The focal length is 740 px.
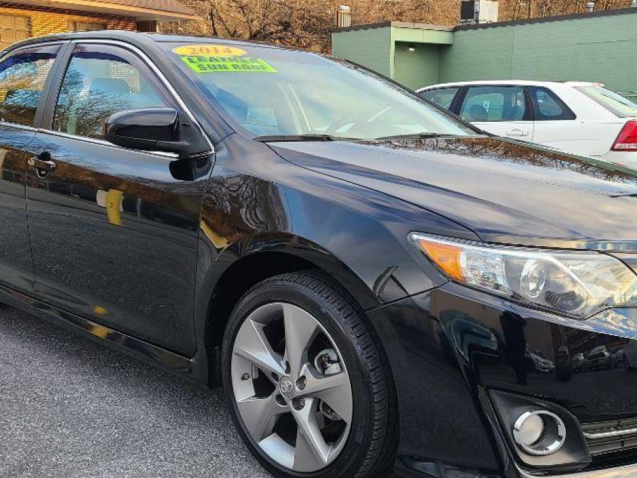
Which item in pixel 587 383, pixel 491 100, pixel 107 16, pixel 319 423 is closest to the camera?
pixel 587 383

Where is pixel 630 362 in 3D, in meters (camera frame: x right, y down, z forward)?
(0.80, 0.32, 1.91)

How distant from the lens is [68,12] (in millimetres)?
22583

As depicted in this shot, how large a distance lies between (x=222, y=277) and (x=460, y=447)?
996mm

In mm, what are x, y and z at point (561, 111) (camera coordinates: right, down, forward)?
(2588, -1349, 7951)

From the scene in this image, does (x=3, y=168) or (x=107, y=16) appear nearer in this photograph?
(x=3, y=168)

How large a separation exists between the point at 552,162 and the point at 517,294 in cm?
105

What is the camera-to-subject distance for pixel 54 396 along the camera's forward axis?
3141 mm

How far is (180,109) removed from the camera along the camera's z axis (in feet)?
9.15

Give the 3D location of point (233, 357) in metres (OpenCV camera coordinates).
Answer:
(-0.29, 0.41, 2.54)

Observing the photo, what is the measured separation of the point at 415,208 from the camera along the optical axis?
83.2 inches

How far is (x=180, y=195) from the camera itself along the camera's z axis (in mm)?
2663

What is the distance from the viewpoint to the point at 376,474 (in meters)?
2.24

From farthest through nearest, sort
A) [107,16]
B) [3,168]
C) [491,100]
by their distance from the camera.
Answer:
[107,16], [491,100], [3,168]

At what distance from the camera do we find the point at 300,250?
2.26 m

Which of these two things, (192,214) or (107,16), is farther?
(107,16)

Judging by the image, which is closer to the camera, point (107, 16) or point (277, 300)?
point (277, 300)

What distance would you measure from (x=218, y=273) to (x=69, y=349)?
5.13ft

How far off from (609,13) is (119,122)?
27.0m

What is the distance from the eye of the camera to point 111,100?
125 inches

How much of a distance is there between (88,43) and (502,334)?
2.40 meters

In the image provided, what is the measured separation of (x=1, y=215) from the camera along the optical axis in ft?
11.6

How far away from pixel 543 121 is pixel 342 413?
258 inches
